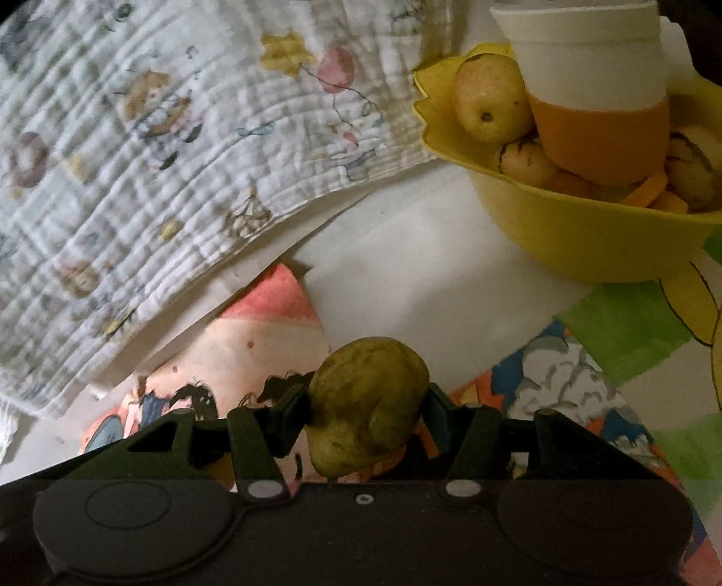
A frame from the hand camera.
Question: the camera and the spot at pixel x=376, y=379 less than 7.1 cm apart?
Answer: no

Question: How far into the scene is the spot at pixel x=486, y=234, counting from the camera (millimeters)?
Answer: 217 mm

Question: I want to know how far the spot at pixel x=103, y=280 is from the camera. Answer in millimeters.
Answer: 176 mm

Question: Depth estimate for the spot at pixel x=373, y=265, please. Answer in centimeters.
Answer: 24.6 cm

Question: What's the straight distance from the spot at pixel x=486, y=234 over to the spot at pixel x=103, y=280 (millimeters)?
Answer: 263 mm

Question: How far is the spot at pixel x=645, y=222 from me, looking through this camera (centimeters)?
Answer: 8.5 cm

